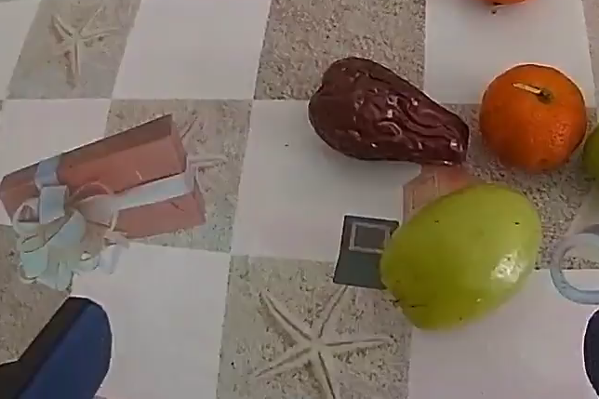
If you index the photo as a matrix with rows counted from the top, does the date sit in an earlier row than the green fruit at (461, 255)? yes
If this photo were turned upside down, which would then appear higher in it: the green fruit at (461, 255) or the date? the green fruit
